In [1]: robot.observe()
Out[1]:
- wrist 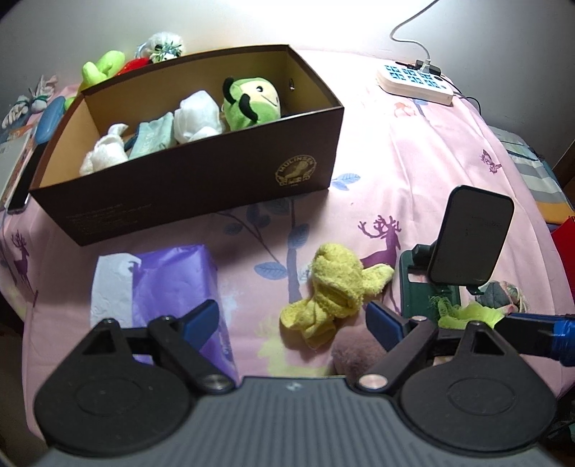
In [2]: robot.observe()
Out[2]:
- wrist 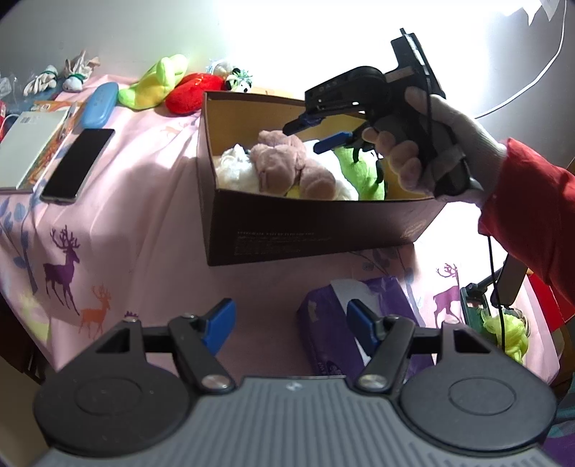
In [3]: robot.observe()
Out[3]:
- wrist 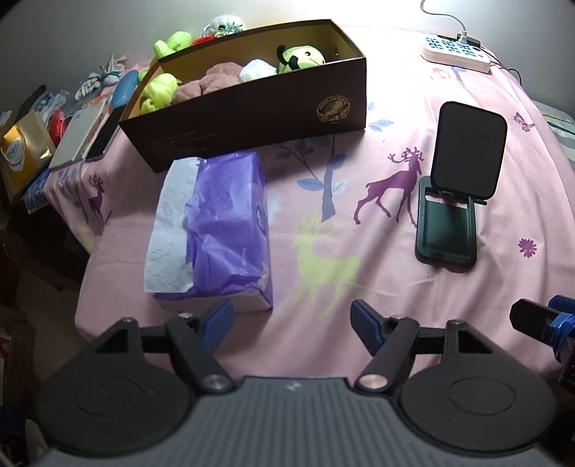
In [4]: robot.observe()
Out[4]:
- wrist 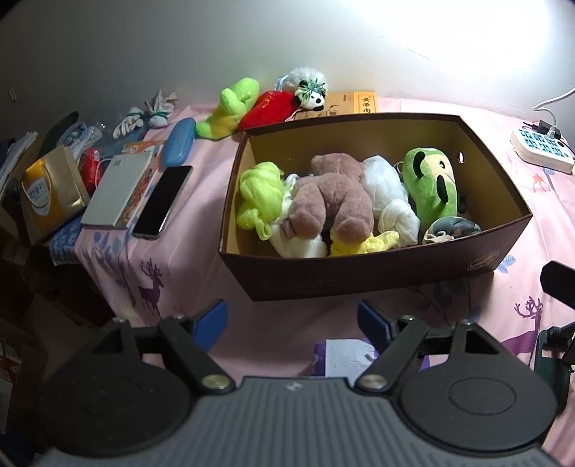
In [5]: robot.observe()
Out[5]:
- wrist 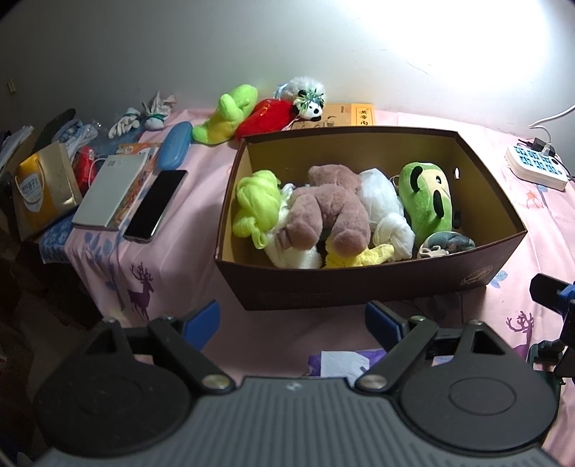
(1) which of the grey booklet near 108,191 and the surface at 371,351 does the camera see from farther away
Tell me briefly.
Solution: The farther one is the grey booklet near 108,191.
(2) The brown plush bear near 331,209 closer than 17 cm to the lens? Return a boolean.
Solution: false
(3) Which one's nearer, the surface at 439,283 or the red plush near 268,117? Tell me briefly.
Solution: The surface at 439,283, by the look of it.
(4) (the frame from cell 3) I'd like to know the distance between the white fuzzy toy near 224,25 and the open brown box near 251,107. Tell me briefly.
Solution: Estimated: 47.1 cm.
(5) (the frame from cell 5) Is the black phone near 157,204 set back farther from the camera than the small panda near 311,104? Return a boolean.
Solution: false
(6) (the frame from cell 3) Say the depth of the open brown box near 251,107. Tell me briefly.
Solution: It's 28.2 cm away.
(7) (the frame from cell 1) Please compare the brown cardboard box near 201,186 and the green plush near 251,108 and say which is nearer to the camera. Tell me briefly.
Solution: the brown cardboard box
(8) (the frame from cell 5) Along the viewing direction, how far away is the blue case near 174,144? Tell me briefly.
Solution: Estimated at 51.2 cm.
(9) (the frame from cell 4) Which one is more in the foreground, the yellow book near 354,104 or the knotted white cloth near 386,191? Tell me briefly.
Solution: I'd say the knotted white cloth.
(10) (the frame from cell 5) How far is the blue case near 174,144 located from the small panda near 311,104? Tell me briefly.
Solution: Around 31.0 cm.
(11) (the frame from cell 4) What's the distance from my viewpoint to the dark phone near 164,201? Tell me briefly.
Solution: Somewhere near 45.5 cm.
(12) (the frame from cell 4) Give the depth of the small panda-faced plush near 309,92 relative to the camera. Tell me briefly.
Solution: It's roughly 51.7 cm from the lens.
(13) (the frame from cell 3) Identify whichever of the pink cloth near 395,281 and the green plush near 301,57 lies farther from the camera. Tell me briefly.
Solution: It's the green plush.
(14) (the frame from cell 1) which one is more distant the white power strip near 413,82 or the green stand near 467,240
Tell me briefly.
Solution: My answer is the white power strip.
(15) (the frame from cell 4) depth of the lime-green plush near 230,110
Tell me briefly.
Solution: Looks like 50.1 cm.
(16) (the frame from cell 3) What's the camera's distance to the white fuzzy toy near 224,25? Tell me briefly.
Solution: Depth: 50.5 cm.
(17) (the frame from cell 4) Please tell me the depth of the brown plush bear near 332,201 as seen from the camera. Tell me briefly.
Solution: It's 29.4 cm away.
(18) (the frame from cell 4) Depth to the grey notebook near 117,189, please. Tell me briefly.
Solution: Maybe 51.1 cm.
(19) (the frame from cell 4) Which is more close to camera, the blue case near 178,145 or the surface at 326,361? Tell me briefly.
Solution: Pretty sure it's the surface at 326,361.
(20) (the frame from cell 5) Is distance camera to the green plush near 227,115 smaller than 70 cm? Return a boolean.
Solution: true
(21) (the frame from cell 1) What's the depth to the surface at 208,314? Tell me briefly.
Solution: Roughly 11.9 cm.
